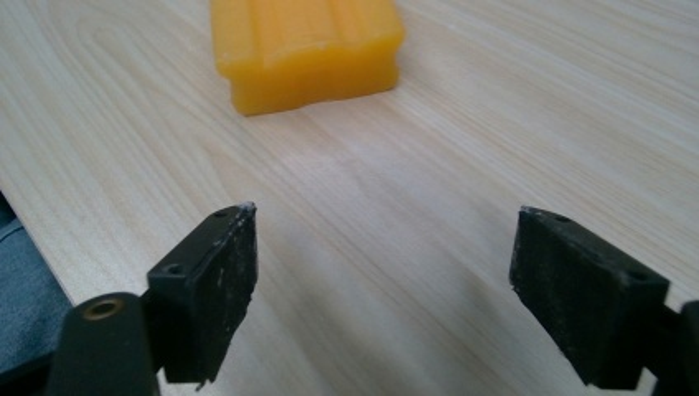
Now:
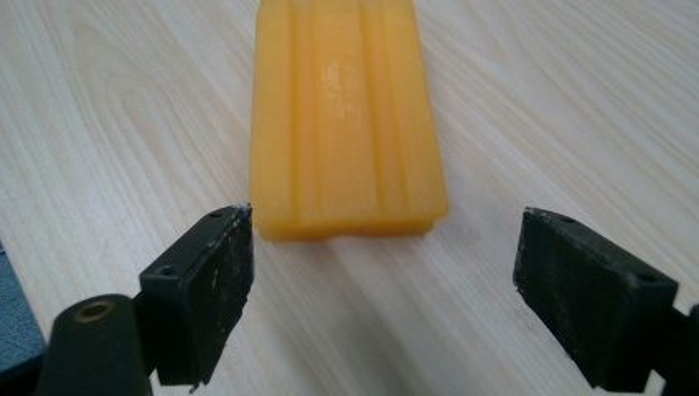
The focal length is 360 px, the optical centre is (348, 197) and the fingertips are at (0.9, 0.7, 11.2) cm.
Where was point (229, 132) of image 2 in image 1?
[196, 44]
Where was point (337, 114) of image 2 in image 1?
out of view
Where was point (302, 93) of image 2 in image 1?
out of view
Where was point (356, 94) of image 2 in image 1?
out of view
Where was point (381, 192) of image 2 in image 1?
[336, 20]
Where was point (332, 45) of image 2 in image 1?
out of view
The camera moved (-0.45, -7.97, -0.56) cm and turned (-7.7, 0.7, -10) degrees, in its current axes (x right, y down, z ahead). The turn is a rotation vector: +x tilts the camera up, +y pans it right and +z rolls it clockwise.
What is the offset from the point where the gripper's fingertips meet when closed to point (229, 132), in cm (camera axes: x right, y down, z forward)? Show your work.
Same point in image 1: (196, 44)
Lens distortion: small
Without the rotation = (196, 44) rotated by (7.7, -0.7, 10) degrees = (215, -45)
Disparity in y = -45 - 132 = -177 px
Pixels from centre = -45 - 197 = -242 px
Depth = (focal length × move down - pixels from centre × move ahead) / disparity = (360 × (-7.97) - (-242) × (-0.56)) / (-177) = (-2869.2 - 135.52) / (-177) = -3004.72 / (-177) = 17.0 cm
Right of the camera = (x - centre x) × depth / focal length = (229 - 348) × 17.0 / 360 = -5.6 cm
Down from the camera = (y - centre y) × depth / focal length = (132 - 197) × 17.0 / 360 = -3.1 cm
From the fingertips = (right, down, depth) - fingertips = (-5.6, -3.1, 17.0) - (0.9, 0.7, 11.2) = (-6.5, -3.8, 5.8) cm
Between the fingers? no
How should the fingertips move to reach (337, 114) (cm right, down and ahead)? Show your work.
Same point in image 1: out of view, so can't triangulate
Depth by eye ≈ 14.0 cm
Right of the camera = (x - centre x) × depth / focal length = (337 - 348) × 14.0 / 360 = -0.4 cm
Down from the camera = (y - centre y) × depth / focal length = (114 - 197) × 14.0 / 360 = -3.2 cm
From the fingertips = (right, down, depth) - fingertips = (-0.4, -3.2, 14.0) - (0.9, 0.7, 11.2) = (-1.3, -3.9, 2.8) cm
Between the fingers? no
